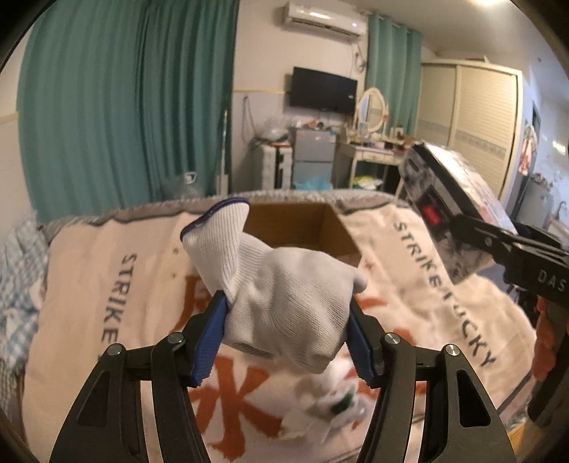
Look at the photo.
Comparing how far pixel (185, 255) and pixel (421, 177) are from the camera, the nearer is pixel (421, 177).
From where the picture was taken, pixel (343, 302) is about 10 centimetres away.
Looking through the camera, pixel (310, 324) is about 9 centimetres away.
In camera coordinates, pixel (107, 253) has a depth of 42 centimetres.
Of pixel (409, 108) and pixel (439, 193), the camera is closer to pixel (439, 193).
